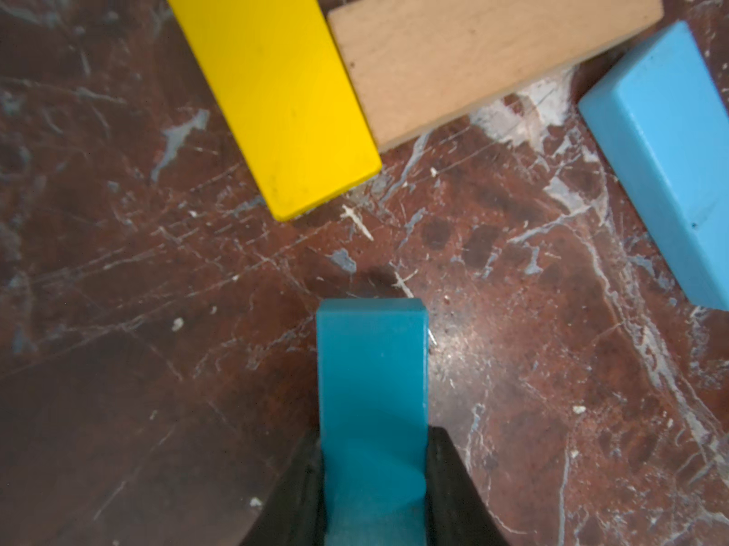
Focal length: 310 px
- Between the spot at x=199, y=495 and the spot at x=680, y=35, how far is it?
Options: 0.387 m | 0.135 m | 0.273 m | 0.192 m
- 0.192 m
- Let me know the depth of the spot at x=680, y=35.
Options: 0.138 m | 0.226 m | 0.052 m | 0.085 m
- 0.085 m
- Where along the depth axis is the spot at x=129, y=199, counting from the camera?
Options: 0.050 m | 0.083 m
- 0.083 m
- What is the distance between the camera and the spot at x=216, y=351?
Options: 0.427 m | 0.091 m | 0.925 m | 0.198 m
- 0.091 m
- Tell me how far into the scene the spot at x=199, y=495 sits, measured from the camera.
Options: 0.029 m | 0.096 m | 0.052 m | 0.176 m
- 0.096 m
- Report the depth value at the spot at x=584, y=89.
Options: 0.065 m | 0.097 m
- 0.097 m
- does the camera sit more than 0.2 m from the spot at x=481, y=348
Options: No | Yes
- No
